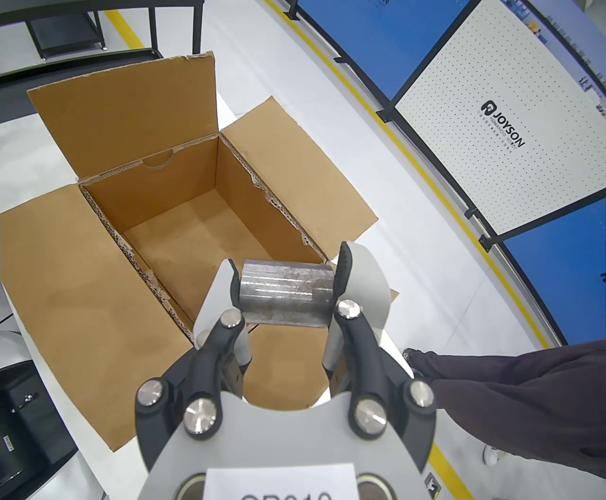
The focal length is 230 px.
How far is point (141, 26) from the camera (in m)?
1.512
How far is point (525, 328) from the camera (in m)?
1.777
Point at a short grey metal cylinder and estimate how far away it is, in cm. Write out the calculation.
Location: (285, 298)
Endpoints: (282, 325), (286, 261)
Span in the image = sqrt((286 - 282)^2 + (325 - 261)^2) = 64 px
True span ≈ 3.3 cm
Distance = focal length * true span / span in the image = 230 * 3.3 / 64 = 11.9 cm
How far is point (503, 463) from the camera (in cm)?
130.3
